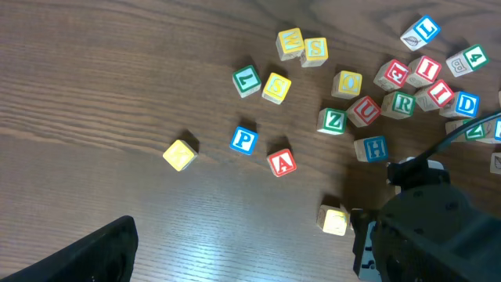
> To make the block at x=180, y=155's bounding box enclose the yellow cube at x=275, y=90 as well, do you extend it on the left or right side?
right
> If someone behind the camera can't find the block at x=180, y=155, should I say check to the left or right of the yellow cube at x=275, y=90?
left
